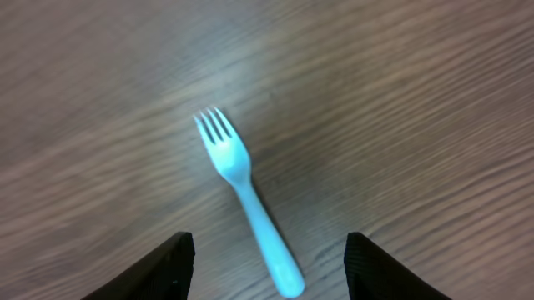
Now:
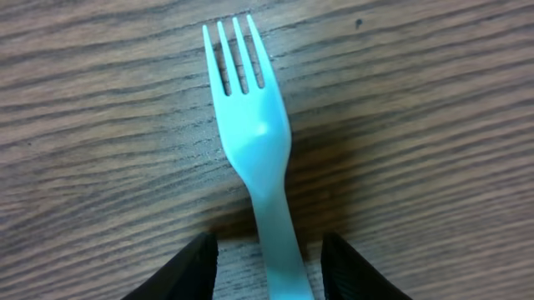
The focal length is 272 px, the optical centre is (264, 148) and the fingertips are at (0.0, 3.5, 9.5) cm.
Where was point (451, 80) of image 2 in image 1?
[323, 113]
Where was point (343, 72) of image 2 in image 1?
[269, 120]
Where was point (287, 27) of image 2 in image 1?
[237, 104]
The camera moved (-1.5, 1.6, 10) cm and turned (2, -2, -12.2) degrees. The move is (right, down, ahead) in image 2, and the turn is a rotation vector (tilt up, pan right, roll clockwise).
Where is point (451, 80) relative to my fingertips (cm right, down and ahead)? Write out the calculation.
Same point in image 1: (323, 113)
Lens distortion: small
With the camera's turn undone = (323, 113) rotated by (-2, 2, 12.2) degrees = (338, 137)
Parallax in x = 338 - 451 = -113 px
Pixels from centre = 338 - 264 = 74 px
Depth = (focal length * move right - pixels from centre * move ahead) / parallax = (272 * (-1.5) - 74 * 10) / (-113) = (-408 - 740) / (-113) = -1148 / (-113) = 10.2 cm
Right of the camera = (x - centre x) * depth / focal length = (451 - 264) * 10.2 / 272 = 7.0 cm
Down from the camera = (y - centre y) * depth / focal length = (80 - 148) * 10.2 / 272 = -2.5 cm
Offset = (right, down, depth) - fingertips = (7.0, -2.5, 10.2) - (0.0, 3.5, 9.5) = (7.0, -6.0, 0.7) cm
Is that point where the fingertips would close? no
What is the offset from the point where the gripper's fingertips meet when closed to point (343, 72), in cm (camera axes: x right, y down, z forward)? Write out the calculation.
Same point in image 1: (269, 120)
Lens distortion: small
With the camera's turn undone = (269, 120) rotated by (-2, 2, 12.2) degrees = (283, 132)
Parallax in x = 283 - 343 = -60 px
Pixels from centre = 283 - 264 = 19 px
Depth = (focal length * move right - pixels from centre * move ahead) / parallax = (272 * (-1.5) - 19 * 10) / (-60) = (-408 - 190) / (-60) = -598 / (-60) = 10.0 cm
Right of the camera = (x - centre x) * depth / focal length = (343 - 264) * 10.0 / 272 = 2.9 cm
Down from the camera = (y - centre y) * depth / focal length = (72 - 148) * 10.0 / 272 = -2.8 cm
Offset = (right, down, depth) - fingertips = (2.9, -2.8, 10.0) - (0.0, 3.5, 9.5) = (2.9, -6.3, 0.5) cm
Is that point where the fingertips would close? no
